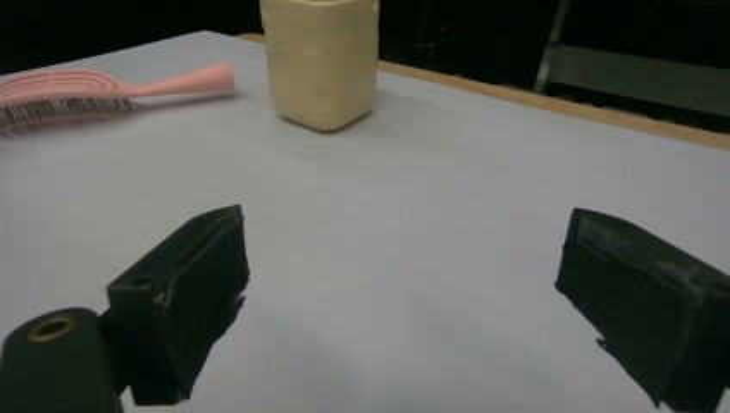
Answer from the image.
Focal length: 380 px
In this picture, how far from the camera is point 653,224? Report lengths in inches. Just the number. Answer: 9.8
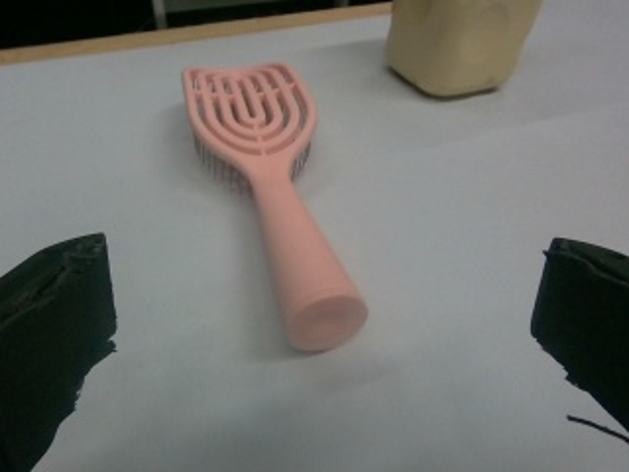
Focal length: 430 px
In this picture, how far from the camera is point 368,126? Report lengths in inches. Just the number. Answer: 11.8
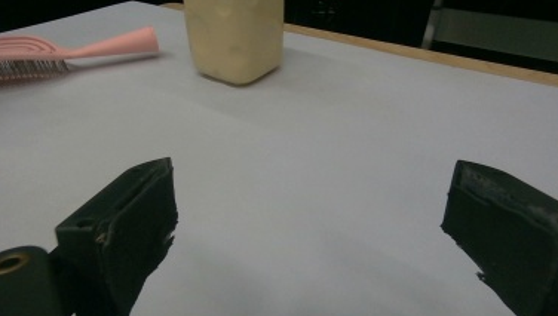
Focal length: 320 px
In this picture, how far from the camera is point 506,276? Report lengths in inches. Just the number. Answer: 2.8
